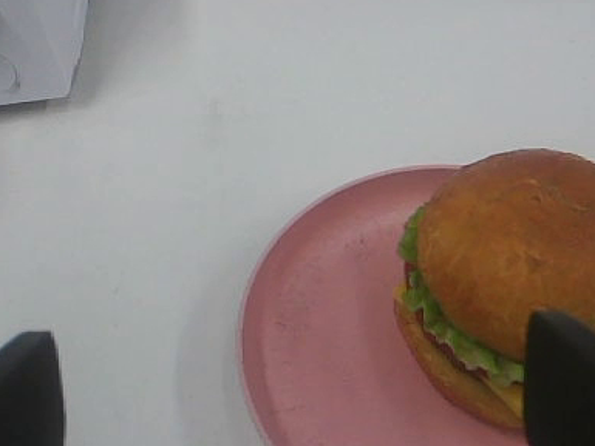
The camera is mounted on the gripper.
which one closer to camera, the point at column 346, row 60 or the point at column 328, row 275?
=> point at column 328, row 275
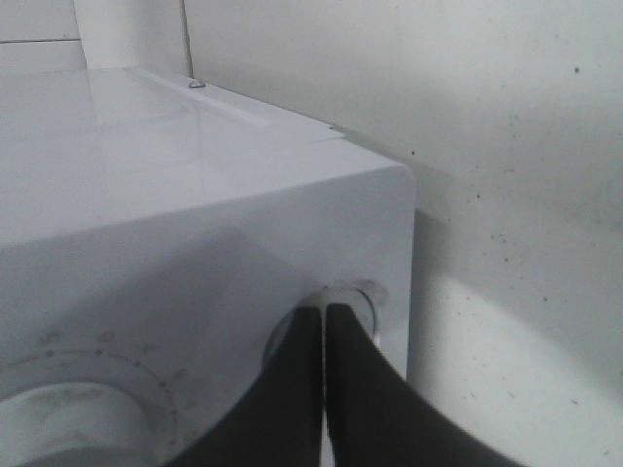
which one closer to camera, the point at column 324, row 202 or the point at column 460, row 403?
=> point at column 324, row 202
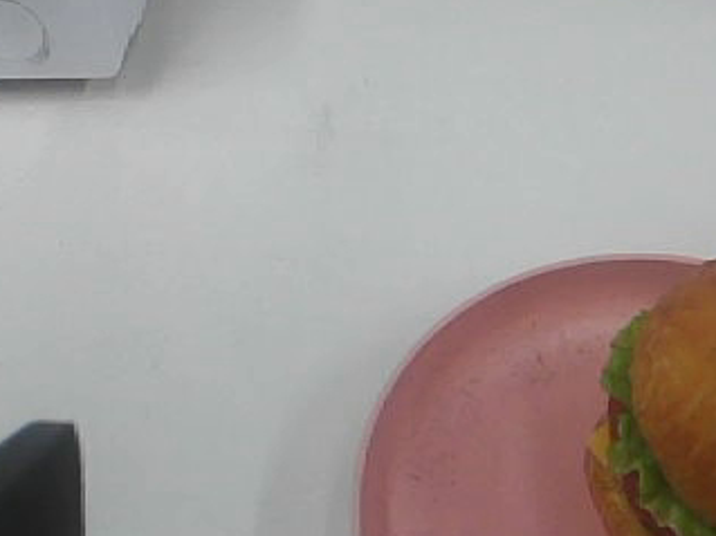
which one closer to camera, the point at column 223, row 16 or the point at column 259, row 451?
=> point at column 259, row 451
